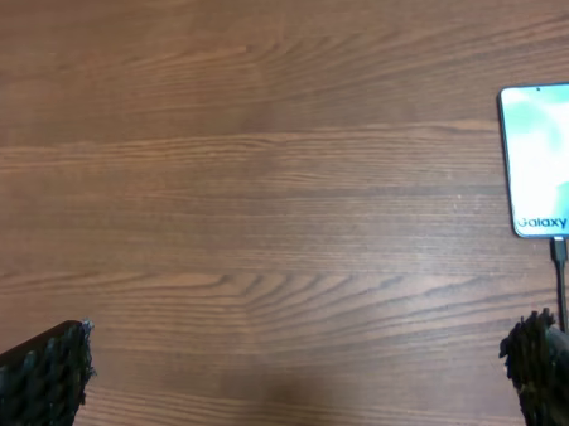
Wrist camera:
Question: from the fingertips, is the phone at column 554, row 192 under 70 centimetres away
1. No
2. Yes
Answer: 2. Yes

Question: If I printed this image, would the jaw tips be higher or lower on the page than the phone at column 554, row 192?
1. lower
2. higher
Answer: 1. lower

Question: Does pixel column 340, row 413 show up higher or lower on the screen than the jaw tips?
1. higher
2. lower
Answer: 2. lower

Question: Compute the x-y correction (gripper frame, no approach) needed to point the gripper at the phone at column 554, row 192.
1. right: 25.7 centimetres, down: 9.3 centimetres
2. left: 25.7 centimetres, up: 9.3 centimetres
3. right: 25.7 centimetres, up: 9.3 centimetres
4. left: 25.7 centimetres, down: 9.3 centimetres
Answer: 1. right: 25.7 centimetres, down: 9.3 centimetres

